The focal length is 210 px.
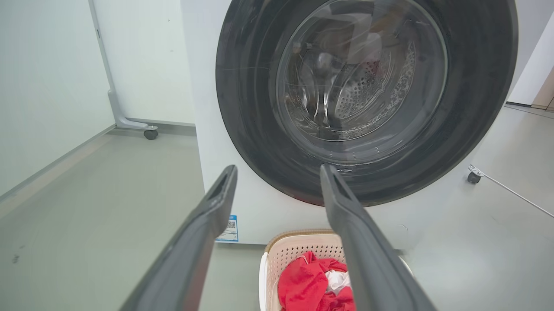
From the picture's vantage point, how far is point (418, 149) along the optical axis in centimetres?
42.3

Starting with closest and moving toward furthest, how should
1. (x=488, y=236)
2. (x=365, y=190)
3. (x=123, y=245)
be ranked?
(x=365, y=190) → (x=123, y=245) → (x=488, y=236)

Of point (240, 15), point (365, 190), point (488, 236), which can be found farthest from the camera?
point (488, 236)

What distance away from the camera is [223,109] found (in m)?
0.38

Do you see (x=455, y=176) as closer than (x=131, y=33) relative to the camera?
Yes

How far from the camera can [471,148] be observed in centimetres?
39.7

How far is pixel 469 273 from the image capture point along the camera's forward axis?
624 mm

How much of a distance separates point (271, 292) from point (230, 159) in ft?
1.05

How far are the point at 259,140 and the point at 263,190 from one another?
0.449 ft

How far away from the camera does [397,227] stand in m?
0.56

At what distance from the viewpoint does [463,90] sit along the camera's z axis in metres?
0.35

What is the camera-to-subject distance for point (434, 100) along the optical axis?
1.255 ft

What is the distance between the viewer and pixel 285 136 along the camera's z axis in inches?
16.91

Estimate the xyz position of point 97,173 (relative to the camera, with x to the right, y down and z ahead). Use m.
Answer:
(-0.758, 0.035, 0.860)

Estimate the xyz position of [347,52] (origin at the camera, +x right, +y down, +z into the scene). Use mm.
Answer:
(123, -198, 365)

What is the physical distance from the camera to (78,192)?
75.7 cm

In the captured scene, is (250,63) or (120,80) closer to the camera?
(250,63)

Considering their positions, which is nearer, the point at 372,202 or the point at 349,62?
the point at 349,62

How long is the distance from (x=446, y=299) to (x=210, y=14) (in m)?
0.87

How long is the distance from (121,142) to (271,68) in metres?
1.09

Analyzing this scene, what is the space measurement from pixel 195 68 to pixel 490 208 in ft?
4.18

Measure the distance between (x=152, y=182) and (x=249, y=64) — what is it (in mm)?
735

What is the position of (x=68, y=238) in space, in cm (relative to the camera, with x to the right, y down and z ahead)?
(-62.9, 22.0, 60.0)
